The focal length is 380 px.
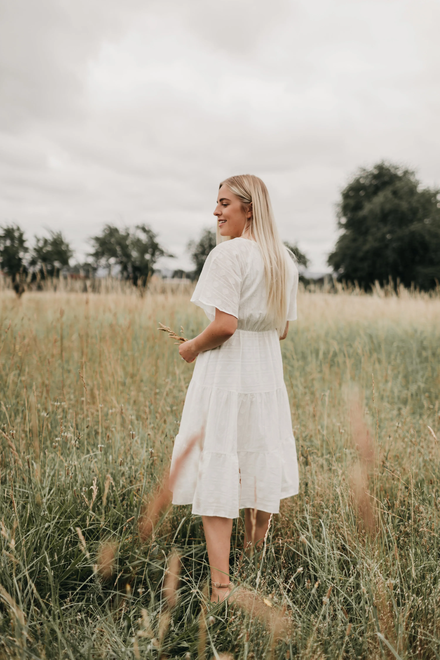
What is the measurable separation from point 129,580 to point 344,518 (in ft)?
3.12

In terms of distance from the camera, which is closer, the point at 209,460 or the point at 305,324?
the point at 209,460

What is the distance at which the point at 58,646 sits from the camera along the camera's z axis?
1.02 m

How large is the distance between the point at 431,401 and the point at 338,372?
0.95 m

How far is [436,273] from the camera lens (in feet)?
89.0

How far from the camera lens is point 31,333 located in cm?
296

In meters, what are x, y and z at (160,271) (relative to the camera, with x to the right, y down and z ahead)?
(-1.13, -1.12, 7.13)

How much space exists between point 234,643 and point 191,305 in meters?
5.45

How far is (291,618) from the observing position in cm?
125

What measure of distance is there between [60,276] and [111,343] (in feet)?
10.3

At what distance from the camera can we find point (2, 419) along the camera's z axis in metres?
2.63

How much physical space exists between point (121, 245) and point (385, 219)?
26.6 m

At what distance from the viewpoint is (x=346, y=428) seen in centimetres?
262

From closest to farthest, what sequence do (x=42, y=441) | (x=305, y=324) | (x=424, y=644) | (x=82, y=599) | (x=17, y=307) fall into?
(x=424, y=644) → (x=82, y=599) → (x=42, y=441) → (x=17, y=307) → (x=305, y=324)

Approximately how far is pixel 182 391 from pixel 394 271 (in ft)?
98.1

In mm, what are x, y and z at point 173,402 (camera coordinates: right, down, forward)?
(-386, 601, 3096)

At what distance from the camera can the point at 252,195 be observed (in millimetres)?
1681

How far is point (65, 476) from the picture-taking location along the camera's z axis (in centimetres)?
188

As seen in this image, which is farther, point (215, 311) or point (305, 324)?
point (305, 324)

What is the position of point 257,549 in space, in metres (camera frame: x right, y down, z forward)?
(0.17, 0.99, 1.68)

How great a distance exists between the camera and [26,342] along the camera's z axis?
3.02m

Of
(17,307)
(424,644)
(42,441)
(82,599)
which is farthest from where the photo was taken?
(17,307)

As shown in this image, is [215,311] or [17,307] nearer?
[215,311]
